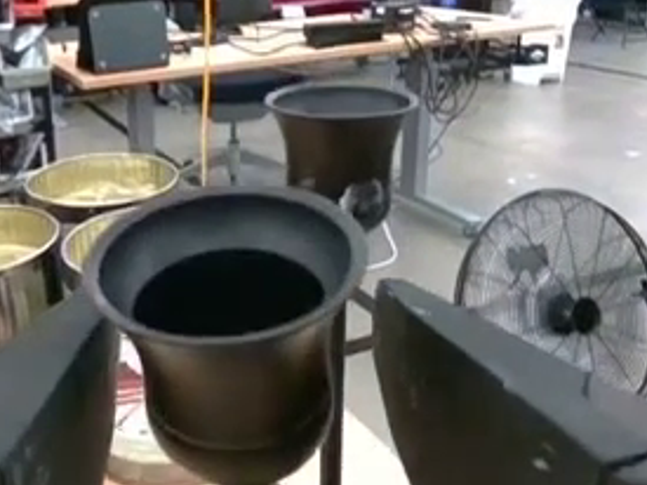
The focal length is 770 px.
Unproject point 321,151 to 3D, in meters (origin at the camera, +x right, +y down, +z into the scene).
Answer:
(-0.001, -0.019, 0.161)

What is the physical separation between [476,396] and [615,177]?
3.84m

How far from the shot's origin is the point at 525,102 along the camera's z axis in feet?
16.31

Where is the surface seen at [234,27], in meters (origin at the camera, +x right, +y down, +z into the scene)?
(-0.334, -0.804, 2.788)

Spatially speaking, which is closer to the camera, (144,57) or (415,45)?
(144,57)

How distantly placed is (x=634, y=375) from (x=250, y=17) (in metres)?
1.83

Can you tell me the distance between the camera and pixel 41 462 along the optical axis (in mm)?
66

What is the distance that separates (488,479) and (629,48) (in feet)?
22.14

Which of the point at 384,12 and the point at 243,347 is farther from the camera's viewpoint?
the point at 384,12

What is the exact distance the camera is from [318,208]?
0.10m

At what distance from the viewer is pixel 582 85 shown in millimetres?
5354

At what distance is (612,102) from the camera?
496.4cm

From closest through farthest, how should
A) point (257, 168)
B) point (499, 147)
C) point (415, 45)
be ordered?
point (415, 45) → point (257, 168) → point (499, 147)

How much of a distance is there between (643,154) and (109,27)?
9.529ft

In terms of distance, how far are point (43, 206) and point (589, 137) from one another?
13.960 ft

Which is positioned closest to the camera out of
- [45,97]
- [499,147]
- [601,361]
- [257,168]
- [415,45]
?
[601,361]

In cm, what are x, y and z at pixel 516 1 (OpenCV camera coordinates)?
(122.9, -158.1, 518.1)

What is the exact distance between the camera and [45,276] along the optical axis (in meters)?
0.29

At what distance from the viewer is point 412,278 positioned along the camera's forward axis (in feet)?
8.71

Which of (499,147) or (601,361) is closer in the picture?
(601,361)

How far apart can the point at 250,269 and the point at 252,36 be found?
262.8 cm

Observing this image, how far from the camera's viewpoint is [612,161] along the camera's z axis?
390.9 centimetres

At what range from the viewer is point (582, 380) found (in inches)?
3.19
